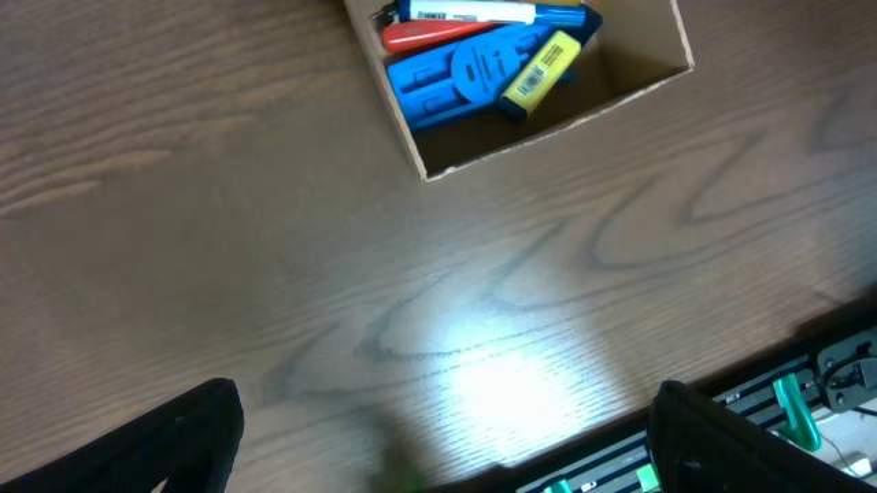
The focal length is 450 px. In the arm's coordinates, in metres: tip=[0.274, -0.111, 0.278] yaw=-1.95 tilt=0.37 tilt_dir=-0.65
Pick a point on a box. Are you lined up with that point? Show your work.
Box: pixel (635, 56)
Where the gripper would land: (405, 250)
Gap right in the picture ≈ 0.171 m
Gap up in the picture ≈ 0.153 m
Picture right, in the arm's axes = (cos(yaw), sin(yaw)) = (cos(-1.95), sin(-1.95)) = (-0.370, -0.929)
Picture up, in the arm's axes = (-sin(yaw), cos(yaw)) = (0.929, -0.370)
Move = gap right × picture right + gap up × picture up = 0.171 × (-0.370, -0.929) + 0.153 × (0.929, -0.370) = (0.079, -0.215) m
Goal = tip + move = (0.274, -0.111) + (0.079, -0.215) = (0.353, -0.326) m
Distance to move = √(0.079² + (-0.215)²) = 0.229 m
Lined up (within 0.02 m)? 0.229 ≥ 0.02, so no
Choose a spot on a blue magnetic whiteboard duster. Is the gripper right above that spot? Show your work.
Blue magnetic whiteboard duster: pixel (448, 81)
Where the gripper would land: (405, 250)
Gap right in the picture ≈ 0.032 m
Gap up in the picture ≈ 0.134 m
Picture right, in the arm's axes = (cos(yaw), sin(yaw)) = (cos(-1.95), sin(-1.95)) = (-0.370, -0.929)
Picture up, in the arm's axes = (-sin(yaw), cos(yaw)) = (0.929, -0.370)
Move = gap right × picture right + gap up × picture up = 0.032 × (-0.370, -0.929) + 0.134 × (0.929, -0.370) = (0.113, -0.079) m
Goal = tip + move = (0.274, -0.111) + (0.113, -0.079) = (0.387, -0.190) m
Distance to move = √(0.113² + (-0.079)²) = 0.138 m
Lined up (within 0.02 m)? 0.138 ≥ 0.02, so no
